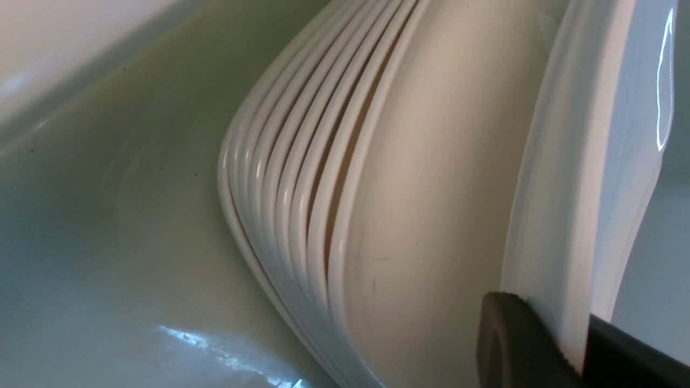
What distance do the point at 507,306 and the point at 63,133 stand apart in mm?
146

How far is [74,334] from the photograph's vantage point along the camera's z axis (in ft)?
0.54

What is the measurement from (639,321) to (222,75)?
1.055ft

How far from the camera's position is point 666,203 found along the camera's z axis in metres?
0.38

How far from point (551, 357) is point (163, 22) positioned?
16.3 cm

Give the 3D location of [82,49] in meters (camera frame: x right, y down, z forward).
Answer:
(-0.086, -0.049, 0.158)

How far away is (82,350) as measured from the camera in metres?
0.17

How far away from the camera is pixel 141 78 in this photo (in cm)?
17.5

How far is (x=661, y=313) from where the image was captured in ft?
1.11

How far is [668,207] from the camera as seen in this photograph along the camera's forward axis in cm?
37.6

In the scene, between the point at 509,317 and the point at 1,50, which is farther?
the point at 1,50

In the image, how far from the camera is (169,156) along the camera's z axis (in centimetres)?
18.3

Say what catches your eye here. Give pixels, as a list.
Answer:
- pinched plate [587, 161]

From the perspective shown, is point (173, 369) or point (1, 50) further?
point (173, 369)

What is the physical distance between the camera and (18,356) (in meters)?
0.15

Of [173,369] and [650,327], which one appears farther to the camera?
[650,327]

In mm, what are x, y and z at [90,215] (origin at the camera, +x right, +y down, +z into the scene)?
(-88, 5, 167)

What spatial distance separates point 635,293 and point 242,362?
291 millimetres
